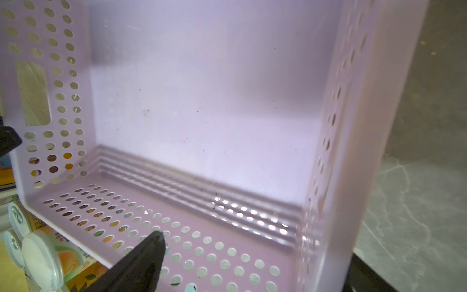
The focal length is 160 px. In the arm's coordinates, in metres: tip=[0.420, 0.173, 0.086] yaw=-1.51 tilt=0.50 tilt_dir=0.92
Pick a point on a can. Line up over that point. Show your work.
Can: at (56, 260)
Where the gripper would land: (267, 189)
Gap right in the image ≈ -0.241 m
Gap up in the image ≈ -0.094 m
Image right, in the arm's axes = (cos(yaw), sin(yaw)) = (cos(-1.51), sin(-1.51)) = (0.061, -0.998)
Image up, in the arm's axes = (-sin(yaw), cos(yaw)) = (0.998, 0.061)
Move = gap right × image right + gap up × image up = -0.241 × (0.061, -0.998) + (-0.094) × (0.998, 0.061) = (-0.109, 0.235) m
Target = tip + move = (0.420, 0.173) + (-0.109, 0.235) = (0.311, 0.408) m
Distance to move = √((-0.109)² + 0.235²) = 0.259 m
Lined up already (within 0.02 m)? 0.259 ≥ 0.02, so no
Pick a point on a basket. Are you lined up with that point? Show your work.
Basket: at (202, 119)
Where the gripper would land: (267, 189)
Gap right in the image ≈ -0.074 m
Gap up in the image ≈ 0.066 m
Image right, in the arm's axes = (cos(yaw), sin(yaw)) = (cos(-1.51), sin(-1.51)) = (0.061, -0.998)
Image up, in the arm's axes = (-sin(yaw), cos(yaw)) = (0.998, 0.061)
Move = gap right × image right + gap up × image up = -0.074 × (0.061, -0.998) + 0.066 × (0.998, 0.061) = (0.061, 0.078) m
Target = tip + move = (0.420, 0.173) + (0.061, 0.078) = (0.481, 0.251) m
Distance to move = √(0.061² + 0.078²) = 0.099 m
Lined up (within 0.02 m)? 0.099 ≥ 0.02, so no
